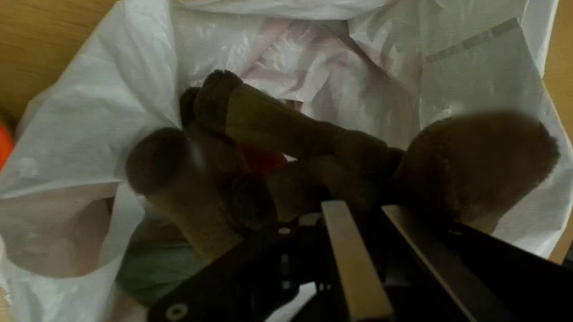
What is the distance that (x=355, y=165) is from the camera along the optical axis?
0.149 metres

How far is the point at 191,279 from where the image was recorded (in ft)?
0.301

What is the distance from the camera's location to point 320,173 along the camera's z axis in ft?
0.490

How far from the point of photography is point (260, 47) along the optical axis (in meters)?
0.264

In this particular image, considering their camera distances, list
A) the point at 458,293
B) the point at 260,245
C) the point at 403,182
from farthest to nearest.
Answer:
the point at 403,182 > the point at 260,245 > the point at 458,293

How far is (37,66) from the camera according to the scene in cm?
19.9

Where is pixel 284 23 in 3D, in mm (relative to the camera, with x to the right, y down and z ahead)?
(-2, -110, 270)

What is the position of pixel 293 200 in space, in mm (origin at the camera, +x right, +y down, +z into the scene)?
(3, 18, 148)

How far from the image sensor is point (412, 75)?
320 millimetres

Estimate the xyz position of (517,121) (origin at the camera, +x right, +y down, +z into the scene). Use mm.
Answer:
(88, -15, 127)

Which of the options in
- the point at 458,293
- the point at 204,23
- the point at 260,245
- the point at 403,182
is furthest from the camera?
the point at 204,23

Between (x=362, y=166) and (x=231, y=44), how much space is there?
15.6 cm

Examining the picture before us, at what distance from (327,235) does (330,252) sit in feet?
0.051

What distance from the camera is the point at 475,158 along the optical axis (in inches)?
4.93

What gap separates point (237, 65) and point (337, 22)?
4.16 inches

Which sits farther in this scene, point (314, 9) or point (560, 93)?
point (560, 93)

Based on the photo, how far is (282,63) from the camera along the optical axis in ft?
0.933

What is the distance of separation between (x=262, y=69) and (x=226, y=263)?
209 mm

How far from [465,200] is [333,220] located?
0.167 ft

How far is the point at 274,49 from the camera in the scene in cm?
27.7

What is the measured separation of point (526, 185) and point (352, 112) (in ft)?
0.698

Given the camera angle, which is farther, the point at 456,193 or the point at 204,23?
the point at 204,23

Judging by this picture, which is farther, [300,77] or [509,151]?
[300,77]
